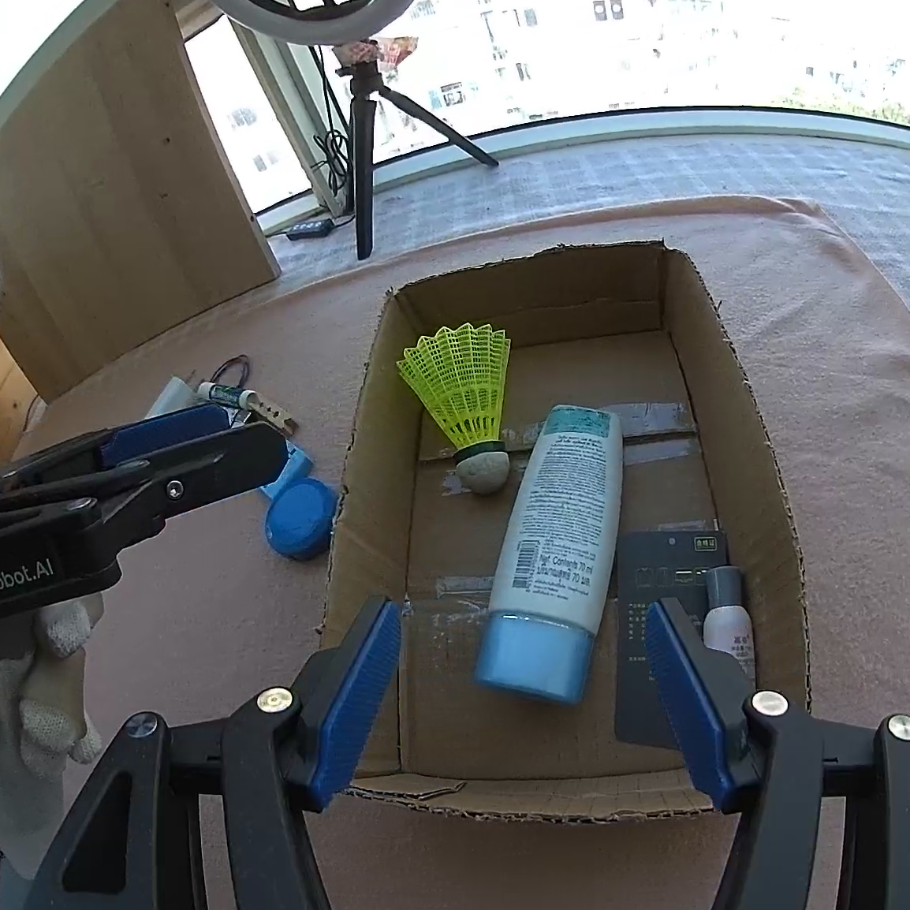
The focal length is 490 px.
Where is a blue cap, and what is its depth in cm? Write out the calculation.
Pixel: (534, 657)
Endpoints: (481, 644), (588, 668)
Apparent size = √((588 − 481)² + (668 − 644)²) = 110 px
Real size ≈ 4.2 cm
Depth = focal length × real size / apparent size = 490 × 4.2 / 110 = 18.7 cm
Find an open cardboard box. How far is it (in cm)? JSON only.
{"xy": [361, 485], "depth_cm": 21.3}
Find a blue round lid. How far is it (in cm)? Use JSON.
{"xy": [298, 520], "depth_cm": 26.2}
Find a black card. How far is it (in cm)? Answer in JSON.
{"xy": [669, 572], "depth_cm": 20.8}
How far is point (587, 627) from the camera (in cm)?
18.3
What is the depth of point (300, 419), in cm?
32.2
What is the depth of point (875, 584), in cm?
18.9
